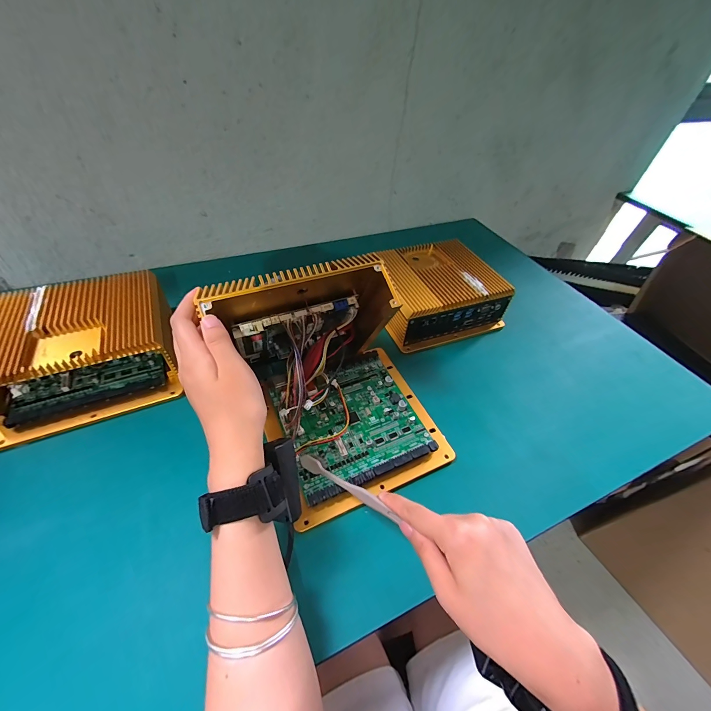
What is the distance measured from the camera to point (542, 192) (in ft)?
2.679

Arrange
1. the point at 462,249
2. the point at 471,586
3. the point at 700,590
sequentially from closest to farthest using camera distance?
the point at 471,586 → the point at 462,249 → the point at 700,590

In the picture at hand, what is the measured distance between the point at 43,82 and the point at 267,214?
0.991 feet

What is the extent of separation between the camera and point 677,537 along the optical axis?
0.726m

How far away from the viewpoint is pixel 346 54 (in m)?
0.474

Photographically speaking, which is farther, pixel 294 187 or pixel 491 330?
pixel 294 187

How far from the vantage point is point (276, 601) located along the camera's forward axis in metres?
0.219

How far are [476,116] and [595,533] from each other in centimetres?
110.5

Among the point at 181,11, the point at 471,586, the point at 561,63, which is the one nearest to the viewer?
the point at 471,586

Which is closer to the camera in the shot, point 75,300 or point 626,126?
point 75,300

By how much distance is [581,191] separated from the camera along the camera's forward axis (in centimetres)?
84.3

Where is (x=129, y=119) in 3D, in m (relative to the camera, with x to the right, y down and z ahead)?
(-0.304, -0.317, 0.427)

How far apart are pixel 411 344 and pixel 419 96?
448 millimetres

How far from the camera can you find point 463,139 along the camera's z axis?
646 mm

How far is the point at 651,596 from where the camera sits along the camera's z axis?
0.813 meters

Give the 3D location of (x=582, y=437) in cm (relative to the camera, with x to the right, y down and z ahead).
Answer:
(28.6, 10.3, 40.0)

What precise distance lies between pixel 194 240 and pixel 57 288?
225 mm

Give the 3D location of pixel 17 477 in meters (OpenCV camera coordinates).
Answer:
(-0.335, 0.121, 0.315)

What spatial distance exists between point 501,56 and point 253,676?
2.913 ft

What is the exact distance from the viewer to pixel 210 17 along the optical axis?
391mm

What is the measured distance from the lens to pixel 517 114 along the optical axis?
2.163ft

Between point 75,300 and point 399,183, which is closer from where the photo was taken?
point 75,300

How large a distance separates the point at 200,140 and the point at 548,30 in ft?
2.107
